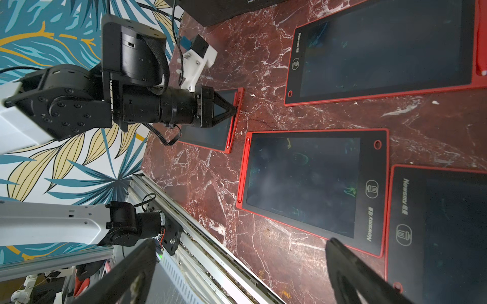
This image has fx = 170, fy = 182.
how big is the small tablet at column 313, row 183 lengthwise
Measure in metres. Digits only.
0.221

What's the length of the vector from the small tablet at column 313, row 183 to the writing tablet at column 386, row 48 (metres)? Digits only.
0.194

